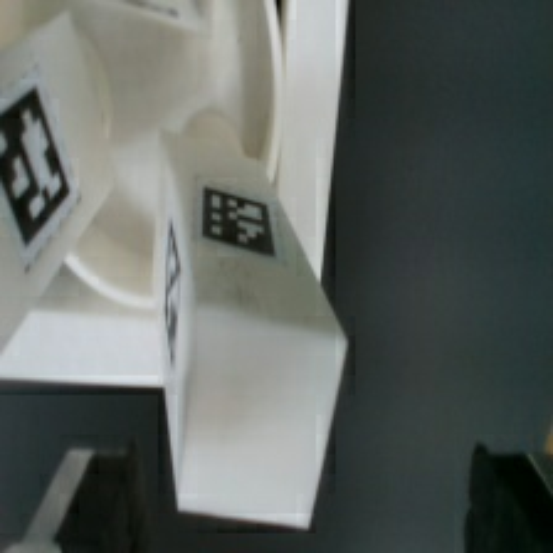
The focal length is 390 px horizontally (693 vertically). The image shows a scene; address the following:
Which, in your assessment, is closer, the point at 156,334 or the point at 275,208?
the point at 275,208

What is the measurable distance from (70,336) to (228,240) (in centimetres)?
9.6

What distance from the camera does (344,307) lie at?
0.207 meters

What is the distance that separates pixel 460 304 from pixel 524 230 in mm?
37

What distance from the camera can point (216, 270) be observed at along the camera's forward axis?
0.094 m

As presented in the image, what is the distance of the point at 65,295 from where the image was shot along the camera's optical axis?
16.4 cm

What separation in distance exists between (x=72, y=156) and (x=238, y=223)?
58mm

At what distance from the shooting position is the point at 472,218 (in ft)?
0.649

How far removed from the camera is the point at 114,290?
15.8cm

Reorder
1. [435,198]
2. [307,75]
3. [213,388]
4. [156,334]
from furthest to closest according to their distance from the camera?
[435,198] > [156,334] > [307,75] > [213,388]

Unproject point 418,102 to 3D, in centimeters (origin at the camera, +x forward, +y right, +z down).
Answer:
(17.9, 6.3, -4.4)

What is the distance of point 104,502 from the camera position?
2.75 inches

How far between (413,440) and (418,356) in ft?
0.119

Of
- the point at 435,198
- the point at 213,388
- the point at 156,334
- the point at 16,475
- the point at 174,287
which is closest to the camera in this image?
the point at 213,388

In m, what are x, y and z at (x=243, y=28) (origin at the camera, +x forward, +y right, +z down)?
(0.153, -0.015, -0.054)

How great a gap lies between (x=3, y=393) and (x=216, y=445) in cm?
17.0

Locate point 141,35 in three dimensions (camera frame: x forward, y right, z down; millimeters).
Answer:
(151, -54, -51)

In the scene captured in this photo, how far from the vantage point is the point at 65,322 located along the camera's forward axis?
16.0 cm

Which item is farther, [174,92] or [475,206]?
[475,206]

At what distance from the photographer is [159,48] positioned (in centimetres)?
15.3

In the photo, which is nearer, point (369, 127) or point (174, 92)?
point (174, 92)

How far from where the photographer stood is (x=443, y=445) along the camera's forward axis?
24.2 centimetres

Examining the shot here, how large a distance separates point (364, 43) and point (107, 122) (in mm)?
108
